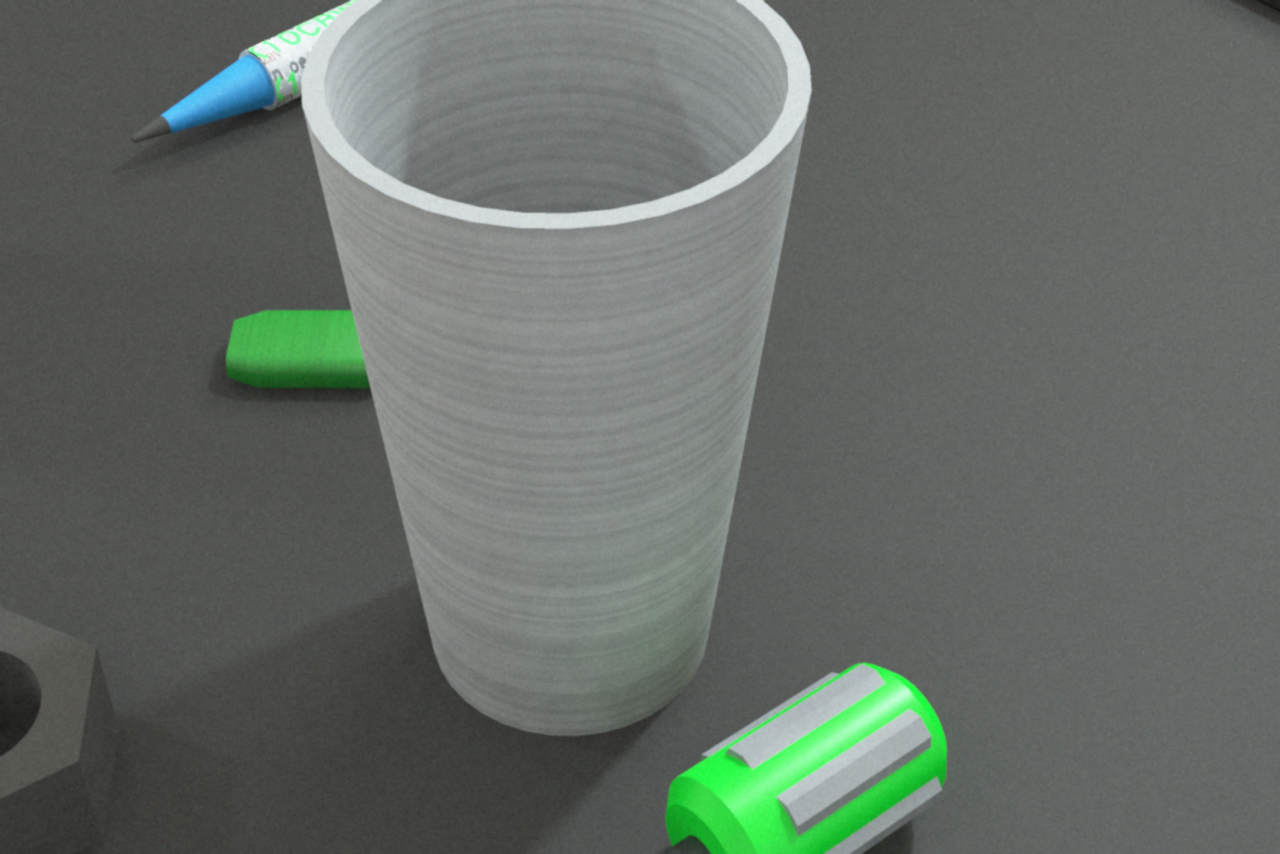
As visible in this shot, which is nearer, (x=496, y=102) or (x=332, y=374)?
(x=496, y=102)

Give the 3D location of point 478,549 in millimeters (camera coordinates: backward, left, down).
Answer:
(-290, 24, 18)

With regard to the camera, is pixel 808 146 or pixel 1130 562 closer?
pixel 1130 562

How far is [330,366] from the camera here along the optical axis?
0.379 meters

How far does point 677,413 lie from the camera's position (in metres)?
0.271

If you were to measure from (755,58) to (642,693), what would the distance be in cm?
10.5

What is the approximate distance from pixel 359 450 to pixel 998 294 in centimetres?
13.5

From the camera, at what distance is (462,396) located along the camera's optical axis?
0.265m

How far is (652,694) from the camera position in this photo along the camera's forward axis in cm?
32.2

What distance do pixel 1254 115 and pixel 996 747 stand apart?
19.9 cm

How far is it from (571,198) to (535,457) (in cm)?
5.7

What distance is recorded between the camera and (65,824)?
0.984 ft

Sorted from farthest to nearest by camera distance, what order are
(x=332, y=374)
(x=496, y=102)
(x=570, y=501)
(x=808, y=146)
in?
(x=808, y=146) → (x=332, y=374) → (x=496, y=102) → (x=570, y=501)

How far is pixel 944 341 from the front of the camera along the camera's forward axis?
39.6cm

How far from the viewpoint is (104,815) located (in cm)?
30.9

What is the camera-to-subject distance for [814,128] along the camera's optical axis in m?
0.449

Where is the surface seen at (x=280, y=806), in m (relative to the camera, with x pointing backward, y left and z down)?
(-0.312, 0.057, 0.060)
